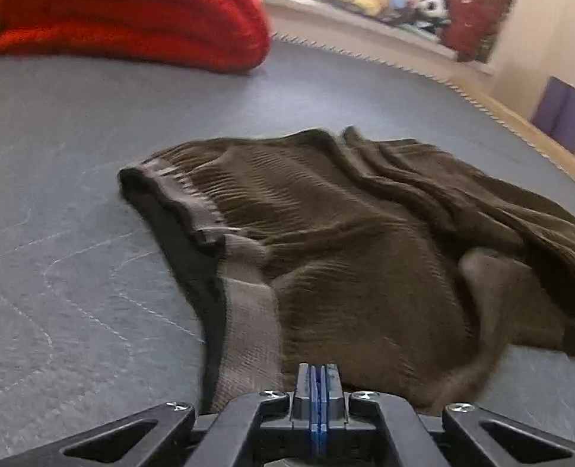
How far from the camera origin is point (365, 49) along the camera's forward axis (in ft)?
5.19

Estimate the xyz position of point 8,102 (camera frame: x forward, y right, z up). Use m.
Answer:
(0.537, -0.406, 0.197)

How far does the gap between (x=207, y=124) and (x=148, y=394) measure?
0.44 m

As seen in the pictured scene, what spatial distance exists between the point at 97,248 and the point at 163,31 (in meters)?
0.66

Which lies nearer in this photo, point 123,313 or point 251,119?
point 123,313

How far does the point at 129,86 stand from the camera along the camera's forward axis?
68.4cm

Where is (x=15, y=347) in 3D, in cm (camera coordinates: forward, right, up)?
(23.6, -17.2, -6.6)

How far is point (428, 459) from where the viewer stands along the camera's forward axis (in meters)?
0.07

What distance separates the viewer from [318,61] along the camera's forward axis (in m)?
1.29

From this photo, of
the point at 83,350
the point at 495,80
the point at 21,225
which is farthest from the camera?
the point at 495,80

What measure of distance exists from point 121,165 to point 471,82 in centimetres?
174.5

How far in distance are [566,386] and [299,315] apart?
0.26 m

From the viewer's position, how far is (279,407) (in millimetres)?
110

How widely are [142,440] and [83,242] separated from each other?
11.08 inches

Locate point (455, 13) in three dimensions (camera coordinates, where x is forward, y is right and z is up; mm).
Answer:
(1720, 717, 997)

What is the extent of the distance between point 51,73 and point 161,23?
0.820 feet

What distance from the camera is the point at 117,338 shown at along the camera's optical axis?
0.874 feet

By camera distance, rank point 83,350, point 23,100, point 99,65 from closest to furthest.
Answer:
point 83,350 < point 23,100 < point 99,65

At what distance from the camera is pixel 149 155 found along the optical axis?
0.49 metres

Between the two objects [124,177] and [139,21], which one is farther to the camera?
[139,21]

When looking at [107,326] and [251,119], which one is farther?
[251,119]

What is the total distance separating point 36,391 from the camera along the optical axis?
21.6cm

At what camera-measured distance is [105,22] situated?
0.79m
